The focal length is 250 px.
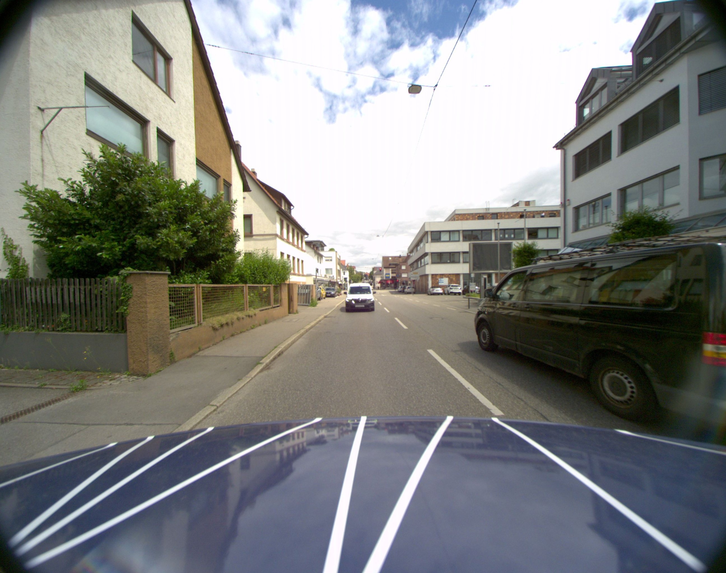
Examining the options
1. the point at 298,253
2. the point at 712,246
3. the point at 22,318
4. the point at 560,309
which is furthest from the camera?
the point at 298,253

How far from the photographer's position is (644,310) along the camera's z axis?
9.40 ft

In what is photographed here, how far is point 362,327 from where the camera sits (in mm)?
10322

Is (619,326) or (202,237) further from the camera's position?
(202,237)

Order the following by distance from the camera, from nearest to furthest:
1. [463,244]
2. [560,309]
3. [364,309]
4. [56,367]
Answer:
1. [560,309]
2. [56,367]
3. [364,309]
4. [463,244]

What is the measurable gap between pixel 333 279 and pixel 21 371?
172 ft

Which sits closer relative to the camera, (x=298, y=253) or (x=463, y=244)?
(x=298, y=253)

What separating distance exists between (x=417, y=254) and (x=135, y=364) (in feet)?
174

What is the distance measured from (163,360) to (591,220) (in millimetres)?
20412

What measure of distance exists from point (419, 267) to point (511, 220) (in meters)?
19.7

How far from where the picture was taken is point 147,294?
4.31 metres

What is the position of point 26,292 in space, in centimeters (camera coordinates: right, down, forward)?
(-606, 5, 457)

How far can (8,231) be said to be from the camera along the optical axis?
509 centimetres

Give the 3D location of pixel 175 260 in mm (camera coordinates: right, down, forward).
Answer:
(-3848, -592, 5188)

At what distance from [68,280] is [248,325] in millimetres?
3976

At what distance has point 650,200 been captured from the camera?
37.9ft

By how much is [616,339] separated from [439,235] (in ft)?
153

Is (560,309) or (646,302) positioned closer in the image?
(646,302)

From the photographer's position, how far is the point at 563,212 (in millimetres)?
16839

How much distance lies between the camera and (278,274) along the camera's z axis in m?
11.2

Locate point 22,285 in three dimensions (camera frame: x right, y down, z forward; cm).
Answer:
(-681, -7, 508)

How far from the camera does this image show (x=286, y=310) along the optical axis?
12216 millimetres

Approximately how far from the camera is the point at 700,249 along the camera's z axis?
244cm
